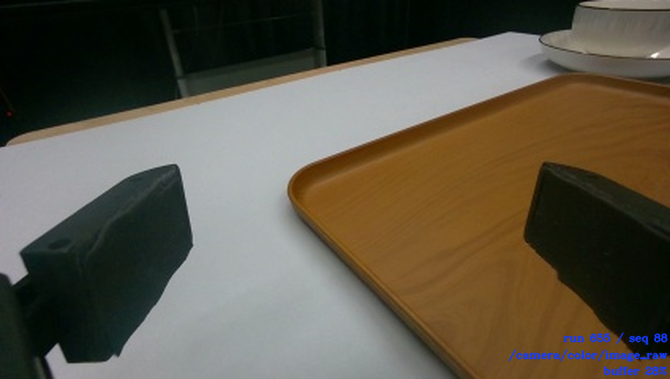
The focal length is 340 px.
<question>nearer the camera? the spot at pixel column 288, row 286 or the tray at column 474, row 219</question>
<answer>spot at pixel column 288, row 286</answer>
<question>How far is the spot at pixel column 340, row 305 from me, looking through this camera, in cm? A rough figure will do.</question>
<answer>15</answer>
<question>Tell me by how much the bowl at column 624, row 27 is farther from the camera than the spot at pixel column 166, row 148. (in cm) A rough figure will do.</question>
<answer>8</answer>
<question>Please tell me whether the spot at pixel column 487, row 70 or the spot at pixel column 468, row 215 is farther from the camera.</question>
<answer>spot at pixel column 487, row 70</answer>
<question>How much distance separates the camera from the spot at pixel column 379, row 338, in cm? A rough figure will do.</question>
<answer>14</answer>
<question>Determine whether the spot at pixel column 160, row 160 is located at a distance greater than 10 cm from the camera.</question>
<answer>Yes</answer>
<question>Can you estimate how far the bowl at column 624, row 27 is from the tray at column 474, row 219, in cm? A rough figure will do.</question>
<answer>37</answer>
